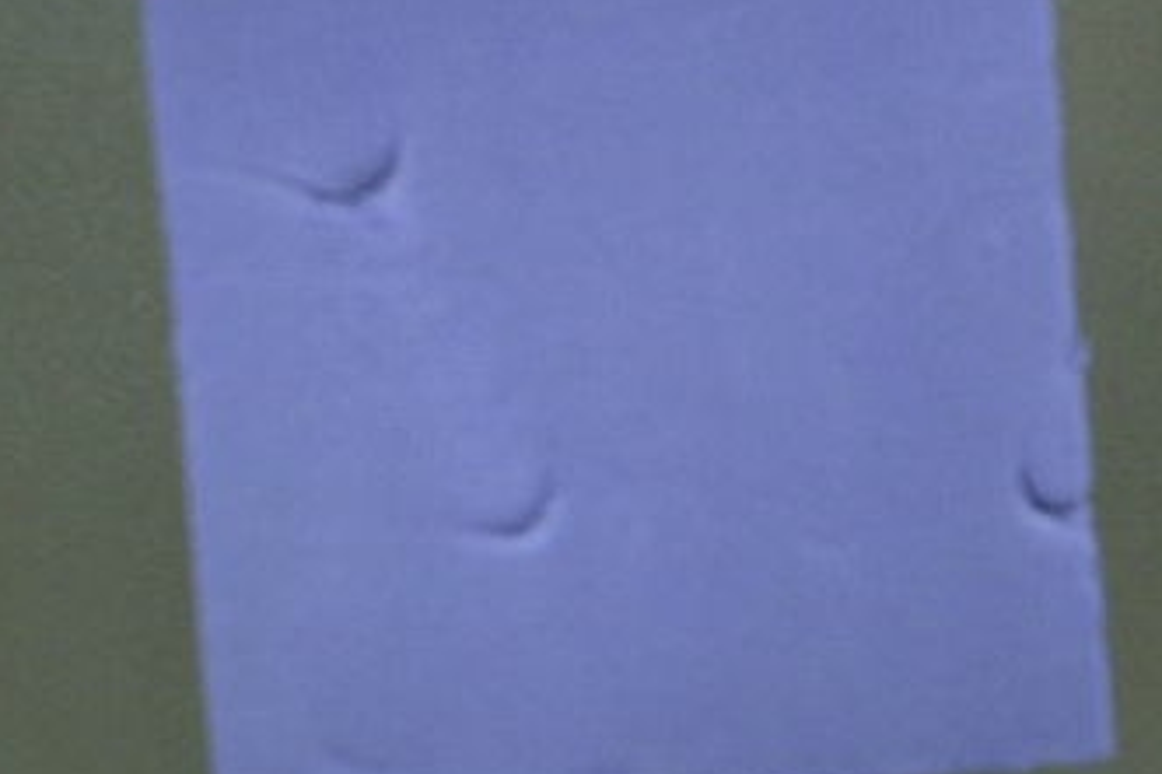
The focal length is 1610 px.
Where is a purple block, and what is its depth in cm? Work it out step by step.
Location: (617, 355)
Edge pixels: (179, 394), (1075, 312)
Size in the image = sqrt((1075 - 179)**2 + (394 - 312)**2) = 900 px
Real size ~ 6.0 cm
Depth = focal length * real size / size in the image = 1610 * 6.0 / 900 = 10.7 cm
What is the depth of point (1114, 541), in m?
0.173
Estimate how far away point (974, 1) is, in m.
0.108
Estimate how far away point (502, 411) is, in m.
0.107
